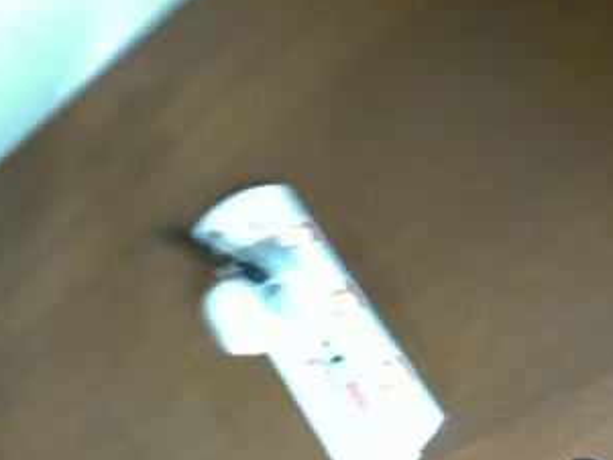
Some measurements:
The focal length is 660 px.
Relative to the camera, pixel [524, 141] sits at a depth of 440 mm.
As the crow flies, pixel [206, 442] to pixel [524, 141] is 292 mm.
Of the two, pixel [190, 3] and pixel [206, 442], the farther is pixel [190, 3].
